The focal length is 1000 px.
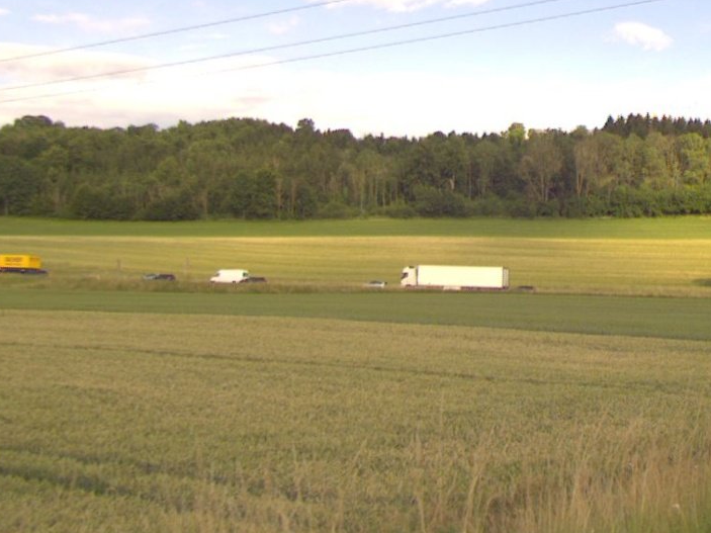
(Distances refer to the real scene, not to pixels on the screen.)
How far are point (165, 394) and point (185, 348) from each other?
17219 millimetres

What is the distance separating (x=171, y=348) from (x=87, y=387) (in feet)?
52.8

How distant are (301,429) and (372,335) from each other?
34.3m

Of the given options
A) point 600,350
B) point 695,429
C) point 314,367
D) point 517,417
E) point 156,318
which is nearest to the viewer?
point 695,429

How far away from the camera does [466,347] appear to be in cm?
5315

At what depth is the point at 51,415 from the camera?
91.9ft

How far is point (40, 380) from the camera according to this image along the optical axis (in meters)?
35.1

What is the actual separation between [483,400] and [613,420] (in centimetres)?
518

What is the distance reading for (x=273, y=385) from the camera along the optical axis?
114 ft

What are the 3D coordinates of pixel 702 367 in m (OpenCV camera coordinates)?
(16.28, 4.61, 45.44)

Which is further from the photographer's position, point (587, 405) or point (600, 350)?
point (600, 350)

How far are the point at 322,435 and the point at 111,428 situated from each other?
206 inches

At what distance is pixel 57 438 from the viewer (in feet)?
82.6

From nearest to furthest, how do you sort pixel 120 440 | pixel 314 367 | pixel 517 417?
pixel 120 440
pixel 517 417
pixel 314 367

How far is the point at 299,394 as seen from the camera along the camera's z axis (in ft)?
109

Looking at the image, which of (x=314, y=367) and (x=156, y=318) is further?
(x=156, y=318)

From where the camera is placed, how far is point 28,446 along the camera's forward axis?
2446 cm

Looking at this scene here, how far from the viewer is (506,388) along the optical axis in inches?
1377

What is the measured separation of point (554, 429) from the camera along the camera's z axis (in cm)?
2719

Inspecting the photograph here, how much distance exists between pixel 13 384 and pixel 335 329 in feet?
109

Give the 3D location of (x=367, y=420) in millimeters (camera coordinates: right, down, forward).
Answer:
(413, 4172, 28586)

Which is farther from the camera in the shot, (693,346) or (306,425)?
(693,346)

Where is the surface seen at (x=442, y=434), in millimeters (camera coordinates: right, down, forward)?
(2366, 4270, 26553)
